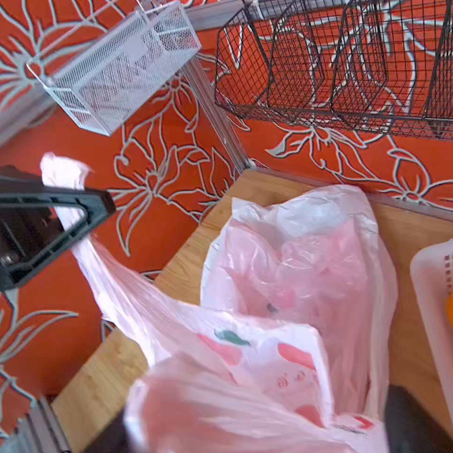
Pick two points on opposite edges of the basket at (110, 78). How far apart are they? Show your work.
Physical size: about 27.4 cm
Edges: (60, 106), (177, 0)
Size in the image = sqrt((177 - 60)^2 + (106 - 0)^2) = 158 px
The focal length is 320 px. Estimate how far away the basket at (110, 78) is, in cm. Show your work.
Distance = focal length * physical size / size in the image = 320 * 27.4 / 158 = 55.5 cm
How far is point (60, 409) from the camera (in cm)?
67.3
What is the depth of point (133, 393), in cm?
9.3
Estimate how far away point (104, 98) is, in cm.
52.3
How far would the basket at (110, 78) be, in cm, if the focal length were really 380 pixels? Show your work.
Distance = focal length * physical size / size in the image = 380 * 27.4 / 158 = 65.9 cm
